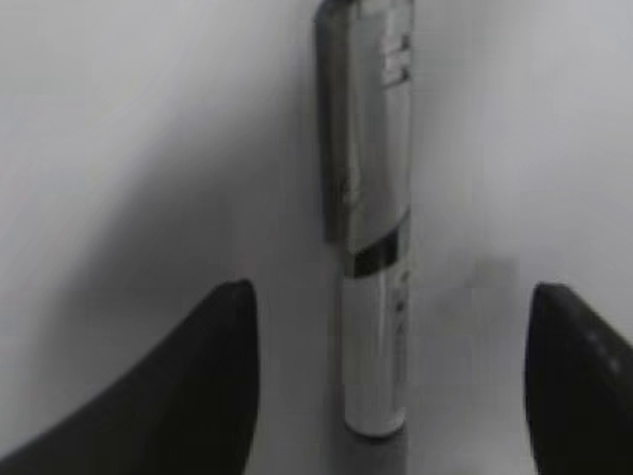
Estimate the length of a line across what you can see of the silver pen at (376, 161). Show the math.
Real size ≈ 1.5 cm
Endpoints: (323, 161), (409, 161)
Size in pixels = 409 - 323 = 86 px
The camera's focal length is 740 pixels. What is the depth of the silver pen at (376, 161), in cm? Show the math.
Distance from the camera = focal length · real size / size in pixels = 740 · 1.5 / 86 = 12.9 cm
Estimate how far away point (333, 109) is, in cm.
12.5
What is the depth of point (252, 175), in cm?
13.1
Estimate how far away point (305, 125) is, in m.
0.13
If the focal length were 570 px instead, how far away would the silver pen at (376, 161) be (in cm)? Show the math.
Distance from the camera = focal length · real size / size in pixels = 570 · 1.5 / 86 = 9.9 cm
